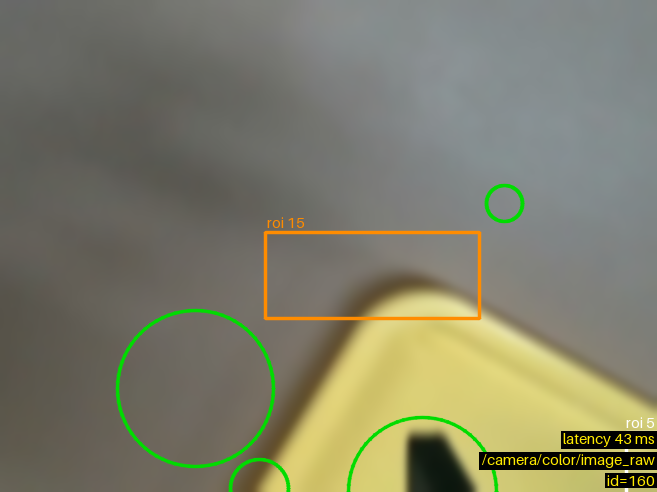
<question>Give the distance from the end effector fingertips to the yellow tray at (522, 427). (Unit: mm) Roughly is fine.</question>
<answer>about 282 millimeters</answer>
